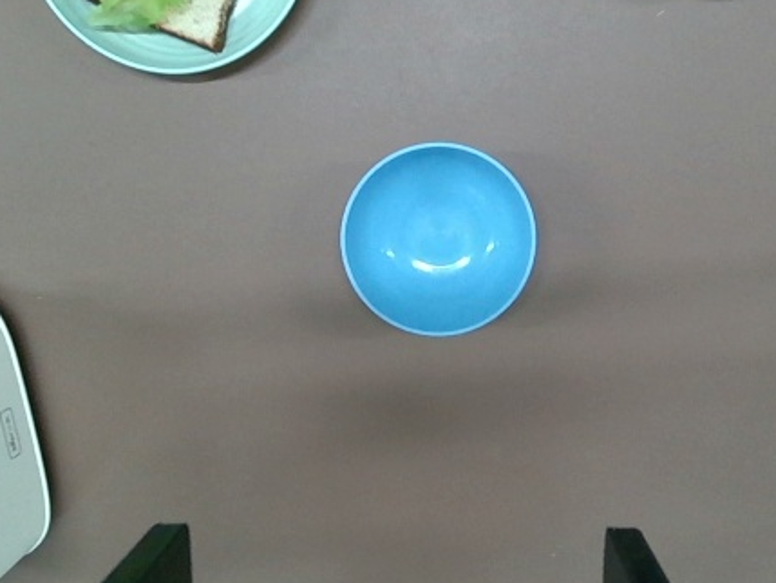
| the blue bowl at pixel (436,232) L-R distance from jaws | Right by 3 millimetres. |
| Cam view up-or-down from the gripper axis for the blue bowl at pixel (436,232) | Up. |
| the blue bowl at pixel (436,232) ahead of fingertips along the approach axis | 364 millimetres. |
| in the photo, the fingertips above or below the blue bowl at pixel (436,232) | Below. |
